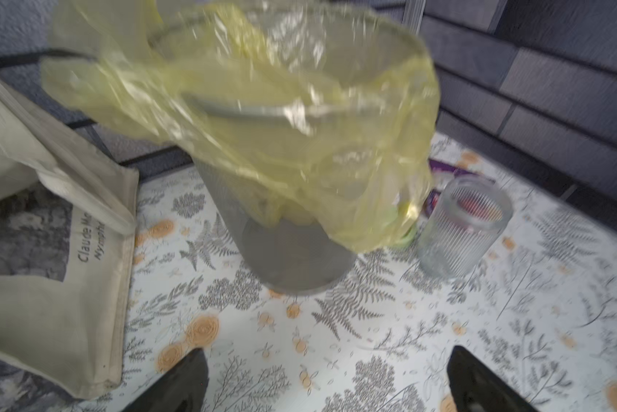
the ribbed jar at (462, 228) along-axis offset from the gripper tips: 18.9 centimetres.
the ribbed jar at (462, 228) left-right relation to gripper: Right.
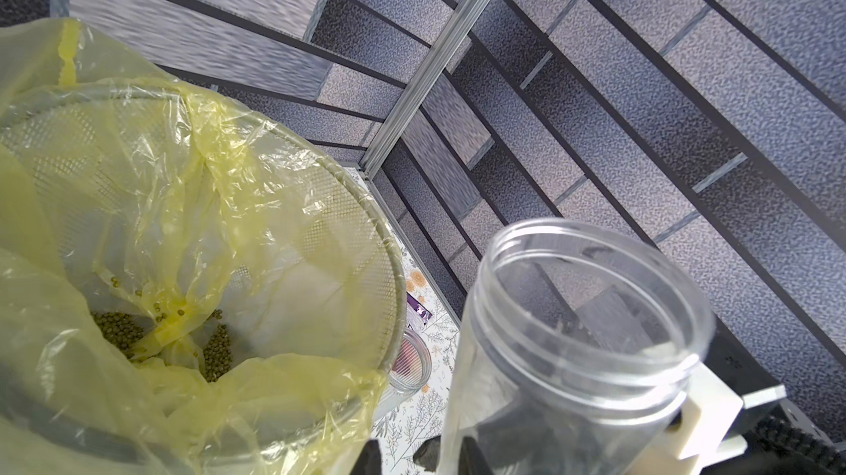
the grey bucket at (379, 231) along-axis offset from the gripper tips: 20.5 centimetres.
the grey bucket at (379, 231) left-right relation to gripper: Left.
